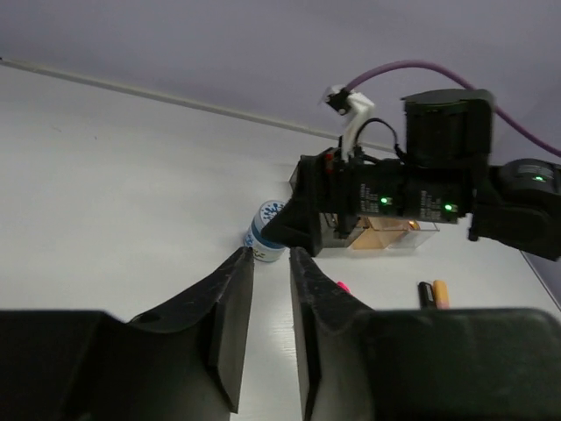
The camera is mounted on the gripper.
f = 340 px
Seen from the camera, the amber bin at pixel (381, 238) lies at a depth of 597 millimetres.
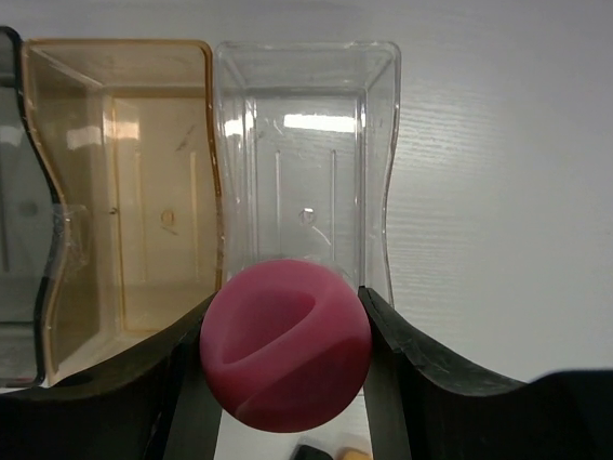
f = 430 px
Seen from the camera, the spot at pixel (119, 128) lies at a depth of 249 millimetres.
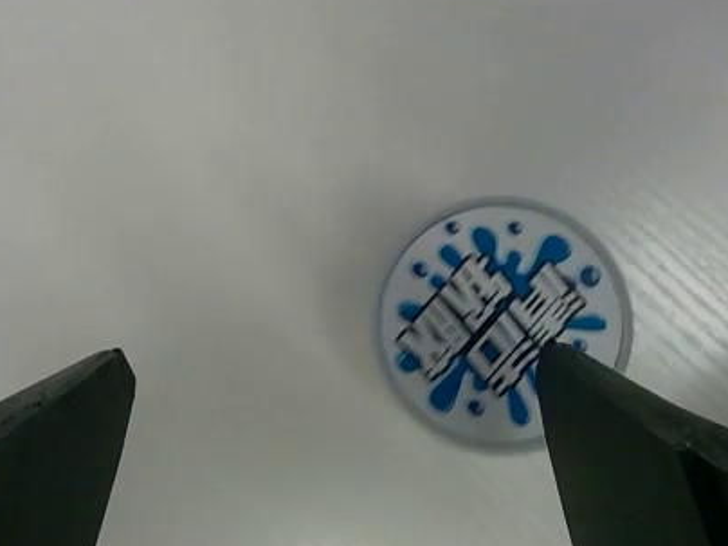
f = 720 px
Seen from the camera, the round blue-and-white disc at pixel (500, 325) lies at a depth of 180 millimetres.
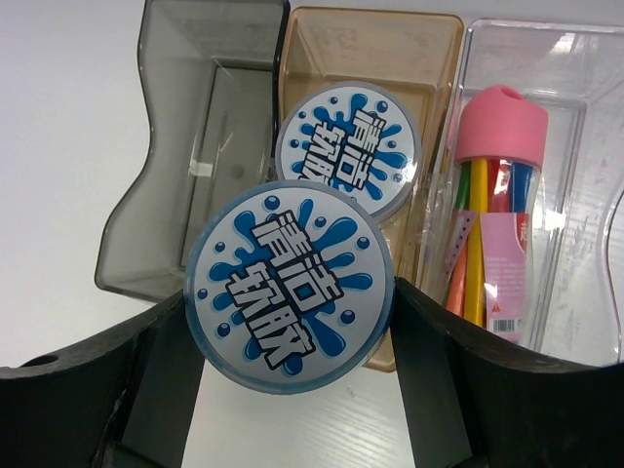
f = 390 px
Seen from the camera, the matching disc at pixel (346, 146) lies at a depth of 170 millimetres.
